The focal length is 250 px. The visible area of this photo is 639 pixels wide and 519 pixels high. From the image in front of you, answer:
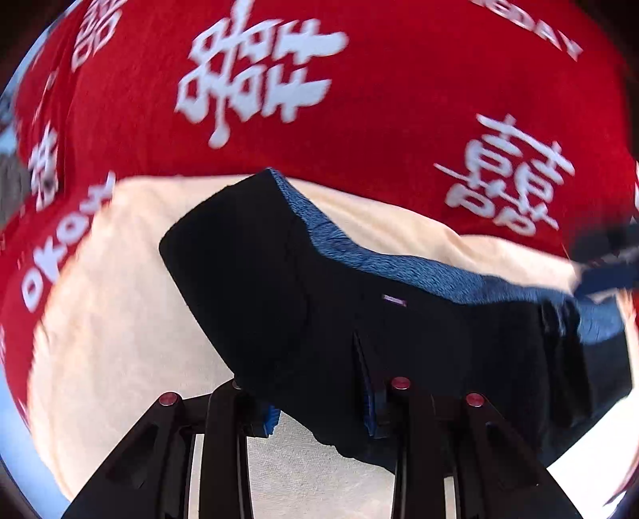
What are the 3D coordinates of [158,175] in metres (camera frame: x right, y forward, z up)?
(-0.250, 0.297, 0.149)

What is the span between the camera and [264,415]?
7.9 cm

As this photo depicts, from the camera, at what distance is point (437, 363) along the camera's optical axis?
0.615 ft

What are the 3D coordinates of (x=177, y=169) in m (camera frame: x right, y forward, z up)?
(-0.207, 0.288, 0.148)

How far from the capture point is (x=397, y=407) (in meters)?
0.073

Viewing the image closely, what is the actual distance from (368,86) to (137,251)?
1.017 ft

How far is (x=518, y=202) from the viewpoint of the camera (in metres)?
0.222

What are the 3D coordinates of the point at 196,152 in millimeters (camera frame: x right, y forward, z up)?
(-162, 265, 156)

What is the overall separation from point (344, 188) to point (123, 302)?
0.283 metres

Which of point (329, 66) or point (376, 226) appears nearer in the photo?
point (329, 66)

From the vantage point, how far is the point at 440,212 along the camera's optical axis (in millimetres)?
279

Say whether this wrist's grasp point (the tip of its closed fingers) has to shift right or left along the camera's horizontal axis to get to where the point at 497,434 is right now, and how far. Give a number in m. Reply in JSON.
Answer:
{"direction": "right", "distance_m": 0.054}

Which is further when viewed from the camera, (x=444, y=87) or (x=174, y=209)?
(x=174, y=209)

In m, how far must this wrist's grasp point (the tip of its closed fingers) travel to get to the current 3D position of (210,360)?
0.112

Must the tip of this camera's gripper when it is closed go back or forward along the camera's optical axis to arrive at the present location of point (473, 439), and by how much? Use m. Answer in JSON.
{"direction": "back", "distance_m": 0.081}

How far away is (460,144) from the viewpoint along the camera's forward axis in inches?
8.38

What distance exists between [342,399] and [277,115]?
26.1cm

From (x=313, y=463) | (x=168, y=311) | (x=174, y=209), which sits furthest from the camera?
(x=174, y=209)

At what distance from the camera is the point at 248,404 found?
79 mm

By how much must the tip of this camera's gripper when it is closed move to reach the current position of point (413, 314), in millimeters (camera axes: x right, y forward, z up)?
(82, 77, -3)

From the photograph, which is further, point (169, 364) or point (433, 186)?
point (433, 186)

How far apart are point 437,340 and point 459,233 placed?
0.160 metres

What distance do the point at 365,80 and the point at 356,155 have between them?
0.287 ft

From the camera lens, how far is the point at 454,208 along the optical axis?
269mm

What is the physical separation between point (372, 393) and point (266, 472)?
0.451 feet

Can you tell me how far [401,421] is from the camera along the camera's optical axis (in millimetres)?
69

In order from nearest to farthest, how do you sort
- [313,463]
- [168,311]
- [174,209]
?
[313,463], [168,311], [174,209]
